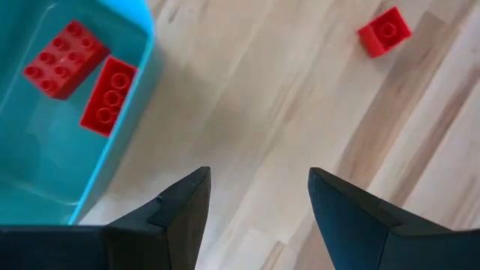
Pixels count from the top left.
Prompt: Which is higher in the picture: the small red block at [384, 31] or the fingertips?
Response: The small red block at [384, 31].

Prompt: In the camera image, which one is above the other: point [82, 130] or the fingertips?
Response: Point [82, 130].

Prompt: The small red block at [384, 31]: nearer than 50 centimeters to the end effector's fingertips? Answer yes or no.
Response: Yes.

